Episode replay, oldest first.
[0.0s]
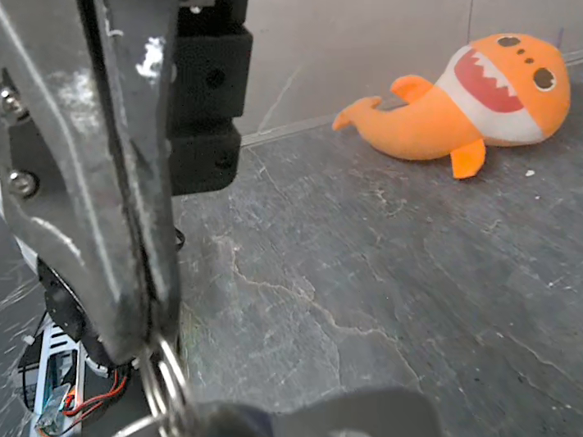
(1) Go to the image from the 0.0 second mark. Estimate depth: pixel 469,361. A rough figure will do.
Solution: 482mm
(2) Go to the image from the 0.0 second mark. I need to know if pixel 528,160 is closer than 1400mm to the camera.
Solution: Yes
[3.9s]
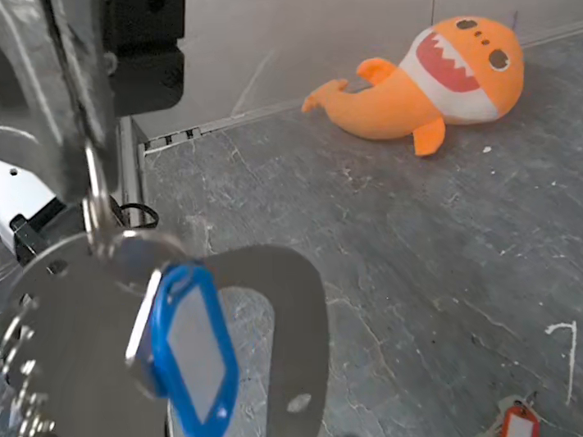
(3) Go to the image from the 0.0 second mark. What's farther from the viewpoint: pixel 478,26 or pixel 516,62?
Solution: Pixel 478,26
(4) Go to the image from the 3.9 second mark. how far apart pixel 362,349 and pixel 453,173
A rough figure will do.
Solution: 224mm
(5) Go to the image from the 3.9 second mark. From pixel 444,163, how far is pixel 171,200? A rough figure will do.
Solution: 302mm
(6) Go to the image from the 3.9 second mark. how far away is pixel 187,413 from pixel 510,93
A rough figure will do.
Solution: 579mm
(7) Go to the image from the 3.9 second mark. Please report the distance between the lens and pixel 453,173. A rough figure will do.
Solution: 618mm
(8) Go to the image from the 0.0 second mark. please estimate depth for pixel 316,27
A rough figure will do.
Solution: 704mm
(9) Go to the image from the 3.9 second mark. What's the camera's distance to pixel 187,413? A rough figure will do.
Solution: 112mm
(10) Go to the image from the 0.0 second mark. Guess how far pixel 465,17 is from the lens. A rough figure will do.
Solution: 754mm
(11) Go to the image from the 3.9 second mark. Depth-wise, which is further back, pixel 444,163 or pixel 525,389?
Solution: Pixel 444,163
